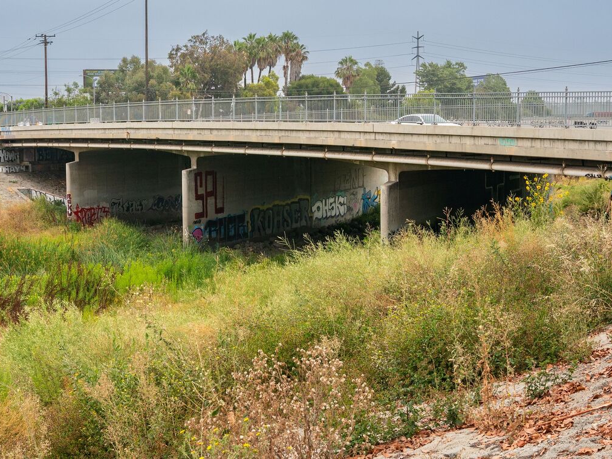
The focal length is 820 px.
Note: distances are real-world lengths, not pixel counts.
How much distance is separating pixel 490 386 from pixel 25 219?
32.0 m

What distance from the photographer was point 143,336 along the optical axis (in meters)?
10.3

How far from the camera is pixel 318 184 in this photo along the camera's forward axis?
3902 cm

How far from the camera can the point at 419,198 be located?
2662cm

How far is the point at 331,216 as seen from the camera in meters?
39.7

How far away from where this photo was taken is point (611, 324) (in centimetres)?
1037

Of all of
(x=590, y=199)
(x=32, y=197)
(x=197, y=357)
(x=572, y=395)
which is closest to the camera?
(x=572, y=395)

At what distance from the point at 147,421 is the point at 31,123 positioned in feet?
129

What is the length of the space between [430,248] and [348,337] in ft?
18.9

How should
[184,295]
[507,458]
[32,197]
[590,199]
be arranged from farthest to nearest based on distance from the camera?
[32,197], [590,199], [184,295], [507,458]

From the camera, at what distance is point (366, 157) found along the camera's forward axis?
25055 mm

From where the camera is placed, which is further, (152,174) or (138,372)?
(152,174)

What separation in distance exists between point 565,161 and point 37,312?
13257 mm

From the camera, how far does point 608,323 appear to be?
34.3ft

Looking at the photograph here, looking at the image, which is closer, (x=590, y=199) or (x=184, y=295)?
(x=184, y=295)

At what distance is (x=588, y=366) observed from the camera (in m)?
8.67

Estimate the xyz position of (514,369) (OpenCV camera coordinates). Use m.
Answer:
(2.26, 1.51, 9.01)

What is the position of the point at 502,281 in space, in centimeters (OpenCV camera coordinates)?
(272, 72, 1156)

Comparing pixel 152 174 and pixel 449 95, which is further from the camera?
pixel 152 174

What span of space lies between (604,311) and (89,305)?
40.5 ft

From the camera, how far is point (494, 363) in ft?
29.5

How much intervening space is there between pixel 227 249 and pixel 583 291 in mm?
20603

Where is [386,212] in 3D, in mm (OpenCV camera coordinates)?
(2419, -512, 24857)
